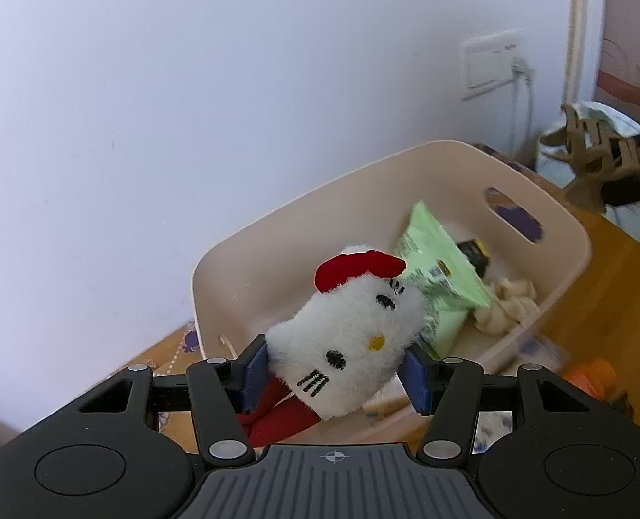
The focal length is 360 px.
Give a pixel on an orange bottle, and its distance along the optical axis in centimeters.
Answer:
(594, 374), 21.5 centimeters

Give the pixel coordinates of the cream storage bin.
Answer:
(565, 250)

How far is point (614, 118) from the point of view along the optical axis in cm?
42.7

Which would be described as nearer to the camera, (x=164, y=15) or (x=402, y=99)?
(x=164, y=15)

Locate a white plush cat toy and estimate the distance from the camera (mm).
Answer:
(352, 337), 120 mm

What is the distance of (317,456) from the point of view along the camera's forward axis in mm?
60

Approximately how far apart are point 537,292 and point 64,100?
47.1 cm

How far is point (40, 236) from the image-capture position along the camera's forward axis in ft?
0.893

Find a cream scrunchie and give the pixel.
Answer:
[507,308]

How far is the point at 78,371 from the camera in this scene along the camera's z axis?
358 millimetres

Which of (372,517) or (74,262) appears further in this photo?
(74,262)

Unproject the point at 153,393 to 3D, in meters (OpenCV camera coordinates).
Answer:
(-0.046, 0.036, 0.086)

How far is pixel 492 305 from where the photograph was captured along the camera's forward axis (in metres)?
0.305

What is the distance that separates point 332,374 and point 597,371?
9.69 inches

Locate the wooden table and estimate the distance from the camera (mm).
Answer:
[638,322], 255 mm

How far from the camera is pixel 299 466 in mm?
57

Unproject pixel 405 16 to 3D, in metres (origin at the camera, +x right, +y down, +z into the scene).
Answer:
(0.090, -0.270, 0.325)

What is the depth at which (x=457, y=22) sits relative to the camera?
35.2 cm

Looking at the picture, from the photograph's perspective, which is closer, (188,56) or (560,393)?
(560,393)

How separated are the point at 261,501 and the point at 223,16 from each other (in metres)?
0.337

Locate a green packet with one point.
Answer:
[439, 274]

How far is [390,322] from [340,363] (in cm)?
2.2

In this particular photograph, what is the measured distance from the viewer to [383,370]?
11.9 centimetres
